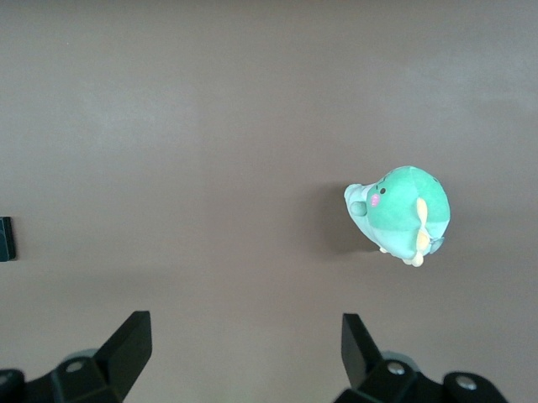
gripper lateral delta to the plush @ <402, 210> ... right by 17.7 cm
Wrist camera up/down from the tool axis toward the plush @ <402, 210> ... up
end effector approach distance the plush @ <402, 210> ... 24.5 cm
